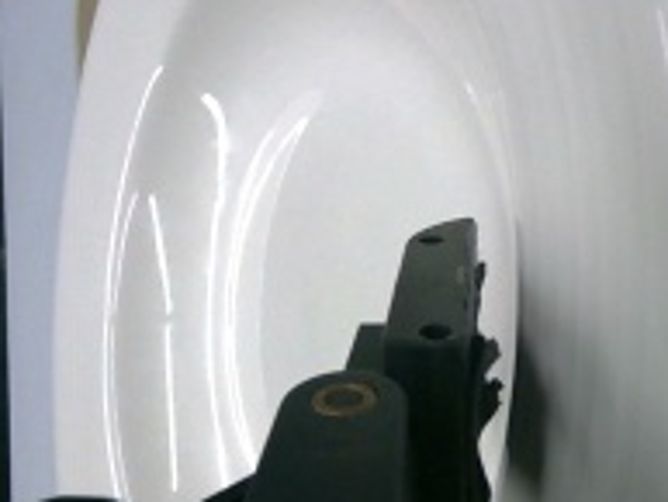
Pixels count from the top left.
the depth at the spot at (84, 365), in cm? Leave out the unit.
22.1
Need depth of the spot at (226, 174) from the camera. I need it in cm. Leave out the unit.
20.8
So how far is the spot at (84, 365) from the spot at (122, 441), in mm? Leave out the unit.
26
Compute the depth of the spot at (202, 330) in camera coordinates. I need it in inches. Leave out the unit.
8.4
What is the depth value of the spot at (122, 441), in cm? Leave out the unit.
20.8
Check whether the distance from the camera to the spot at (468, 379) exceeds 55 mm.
yes
